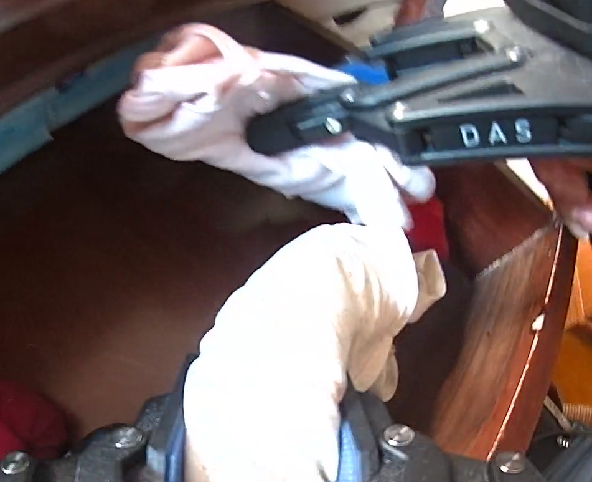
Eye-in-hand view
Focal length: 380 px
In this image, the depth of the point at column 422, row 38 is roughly 5.1 inches.
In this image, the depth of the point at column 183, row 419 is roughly 3.0 inches.
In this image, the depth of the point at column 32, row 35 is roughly 3.5 inches.
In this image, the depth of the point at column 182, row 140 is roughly 5.3 inches.
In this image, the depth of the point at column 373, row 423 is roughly 3.1 inches.
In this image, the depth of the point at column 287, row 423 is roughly 2.9 inches.
